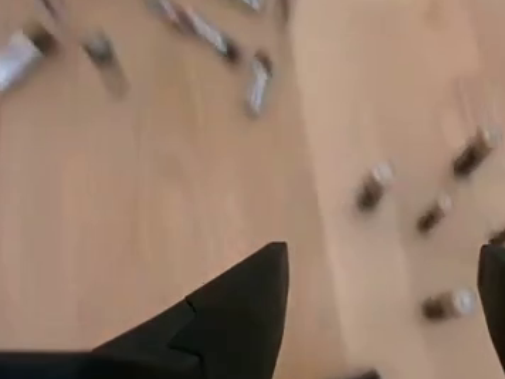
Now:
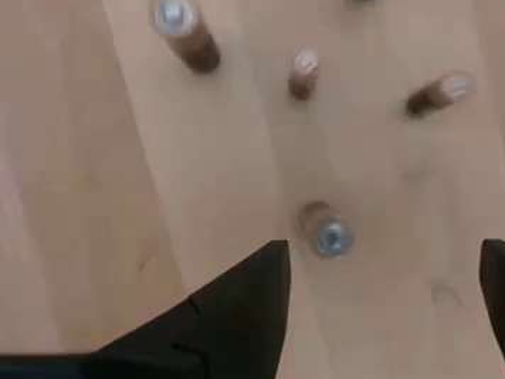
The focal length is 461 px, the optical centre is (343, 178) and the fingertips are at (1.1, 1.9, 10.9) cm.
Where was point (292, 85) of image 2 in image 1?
[422, 221]
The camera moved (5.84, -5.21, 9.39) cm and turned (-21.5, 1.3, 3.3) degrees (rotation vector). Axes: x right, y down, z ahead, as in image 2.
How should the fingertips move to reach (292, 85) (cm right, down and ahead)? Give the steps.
Same point in image 1: (422, 221)
Lens distortion: small
Without the rotation = (422, 221) rotated by (21.5, -1.3, -3.3) degrees = (411, 40)
Shift in x = 411 - 292 = 119 px
Pixels from centre = 411 - 343 = 68 px
Depth = (focal length * move right - pixels from centre * move ahead) / shift = (461 * 5.84 - 68 * 9.39) / 119 = (2692.24 - 638.52) / 119 = 2053.72 / 119 = 17.3 cm
Right of the camera = (x - centre x) * depth / focal length = (292 - 343) * 17.3 / 461 = -1.9 cm
Down from the camera = (y - centre y) * depth / focal length = (85 - 178) * 17.3 / 461 = -3.5 cm
From the fingertips = (right, down, depth) - fingertips = (-1.9, -3.5, 17.3) - (1.1, 1.9, 10.9) = (-3.0, -5.4, 6.4) cm
Would closing now pinch that exact spot? no
